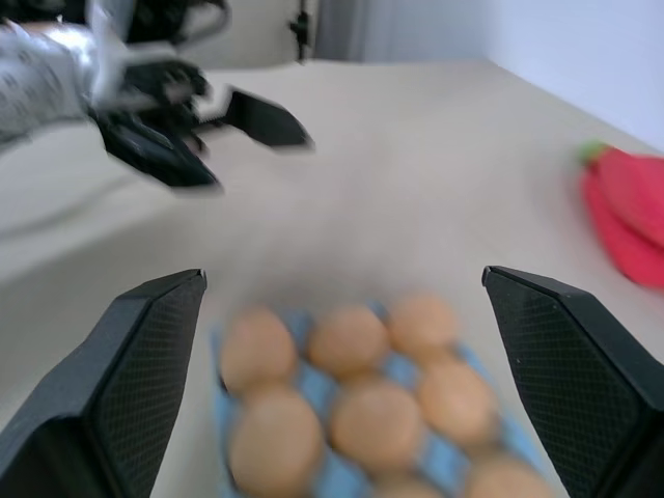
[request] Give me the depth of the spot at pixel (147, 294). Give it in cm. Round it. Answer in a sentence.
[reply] I'd estimate 8 cm.
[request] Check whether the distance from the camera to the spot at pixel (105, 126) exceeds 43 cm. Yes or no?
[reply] no
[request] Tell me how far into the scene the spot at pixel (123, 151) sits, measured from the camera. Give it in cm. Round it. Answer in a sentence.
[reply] I'd estimate 22 cm.
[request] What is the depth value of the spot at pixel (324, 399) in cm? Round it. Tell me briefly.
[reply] Approximately 20 cm.
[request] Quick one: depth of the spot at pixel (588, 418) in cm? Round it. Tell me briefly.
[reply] Maybe 6 cm.
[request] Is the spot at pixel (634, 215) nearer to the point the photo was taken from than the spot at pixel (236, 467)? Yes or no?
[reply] no
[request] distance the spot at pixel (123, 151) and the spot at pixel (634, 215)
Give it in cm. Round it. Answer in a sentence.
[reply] My estimate is 40 cm.
